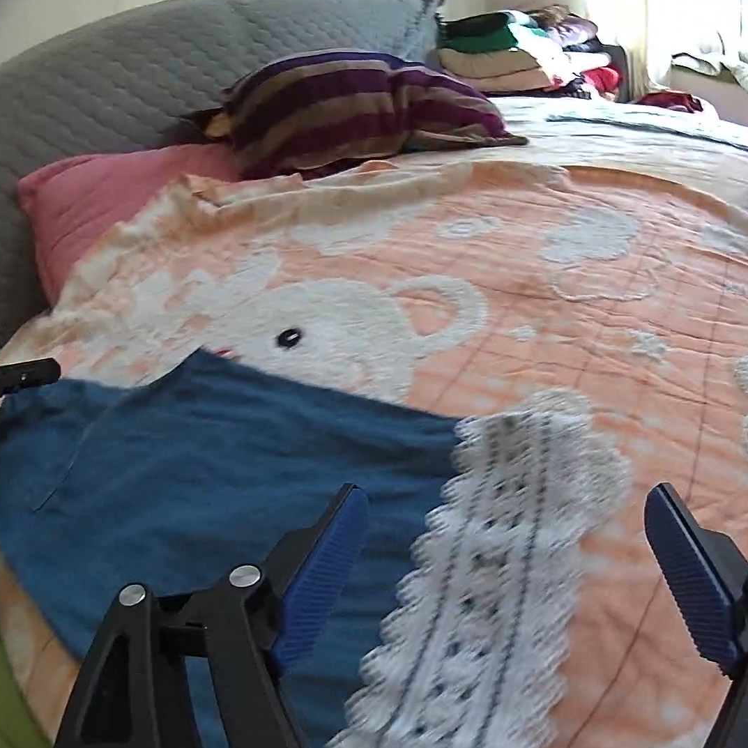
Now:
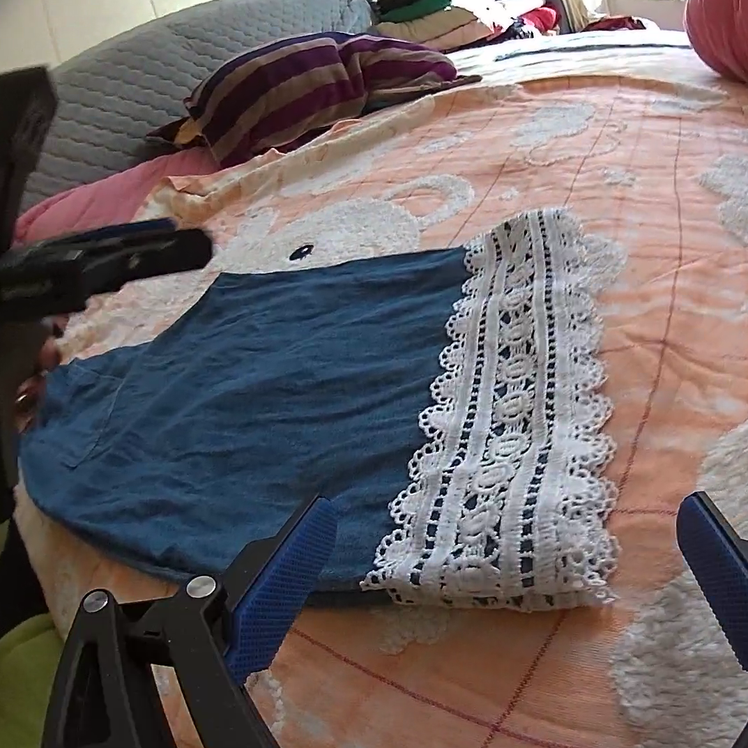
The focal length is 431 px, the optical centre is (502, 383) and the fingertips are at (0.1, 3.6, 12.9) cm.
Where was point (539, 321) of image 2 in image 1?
[512, 583]
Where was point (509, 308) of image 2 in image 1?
[485, 550]
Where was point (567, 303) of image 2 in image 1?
[546, 567]
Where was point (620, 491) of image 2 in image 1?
out of view
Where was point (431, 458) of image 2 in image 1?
[370, 704]
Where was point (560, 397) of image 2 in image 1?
[510, 684]
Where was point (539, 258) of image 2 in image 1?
[533, 491]
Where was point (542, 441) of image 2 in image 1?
[479, 731]
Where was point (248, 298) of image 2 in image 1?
[222, 391]
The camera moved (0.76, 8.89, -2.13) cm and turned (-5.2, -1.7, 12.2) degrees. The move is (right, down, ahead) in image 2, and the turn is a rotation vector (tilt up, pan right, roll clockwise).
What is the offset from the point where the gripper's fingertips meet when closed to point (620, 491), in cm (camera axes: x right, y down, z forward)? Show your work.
In image 1: out of view, so can't triangulate
Depth ≈ 13.6 cm
Right of the camera ≈ 3.9 cm
Down from the camera ≈ 3.6 cm
From the fingertips = (right, down, depth) - fingertips = (3.9, 3.6, 13.6) - (0.1, 3.6, 12.9) = (3.8, 0.0, 0.7) cm
Between the fingers? maybe
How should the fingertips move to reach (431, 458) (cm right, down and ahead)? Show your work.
In image 1: (370, 704)
Lens distortion: too large to triangulate
Depth ≈ 15.3 cm
Right of the camera = (x - centre x) × depth / focal length = (431 - 502) × 15.3 / 431 = -2.5 cm
Down from the camera = (y - centre y) × depth / focal length = (458 - 383) × 15.3 / 431 = 2.7 cm
From the fingertips = (right, down, depth) - fingertips = (-2.5, 2.7, 15.3) - (0.1, 3.6, 12.9) = (-2.6, -0.9, 2.4) cm
Between the fingers? no
